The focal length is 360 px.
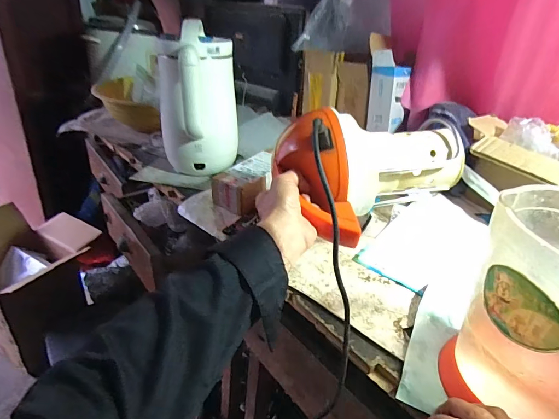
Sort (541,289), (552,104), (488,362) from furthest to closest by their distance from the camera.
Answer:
(552,104) > (488,362) > (541,289)

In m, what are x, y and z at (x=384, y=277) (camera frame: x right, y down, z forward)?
(0.161, 0.105, 0.549)

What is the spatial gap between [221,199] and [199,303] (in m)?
0.380

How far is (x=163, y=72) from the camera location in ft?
2.387

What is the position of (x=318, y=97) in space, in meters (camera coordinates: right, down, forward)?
(0.109, -0.312, 0.992)

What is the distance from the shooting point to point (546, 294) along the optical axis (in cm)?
27.6

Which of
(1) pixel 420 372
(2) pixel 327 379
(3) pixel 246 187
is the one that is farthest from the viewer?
(3) pixel 246 187

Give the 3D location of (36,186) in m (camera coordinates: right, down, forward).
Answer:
(-0.952, -0.091, 1.400)

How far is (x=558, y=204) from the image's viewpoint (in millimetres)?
369

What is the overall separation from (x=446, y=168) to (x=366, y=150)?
0.126 m

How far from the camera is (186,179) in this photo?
80.5 centimetres

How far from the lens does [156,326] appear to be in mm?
303

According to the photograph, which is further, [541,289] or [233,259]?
[233,259]

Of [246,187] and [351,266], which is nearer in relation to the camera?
[351,266]

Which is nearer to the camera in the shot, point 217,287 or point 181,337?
point 181,337

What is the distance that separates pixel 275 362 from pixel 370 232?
0.282m

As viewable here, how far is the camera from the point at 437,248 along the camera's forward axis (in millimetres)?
601

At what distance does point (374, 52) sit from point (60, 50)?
4.201 feet

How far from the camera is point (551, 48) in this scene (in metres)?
0.650

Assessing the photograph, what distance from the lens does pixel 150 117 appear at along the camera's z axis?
104.7cm

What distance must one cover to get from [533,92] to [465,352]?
0.612 metres

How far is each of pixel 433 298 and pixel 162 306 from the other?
37.2 centimetres

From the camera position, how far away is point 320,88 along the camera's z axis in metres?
0.977
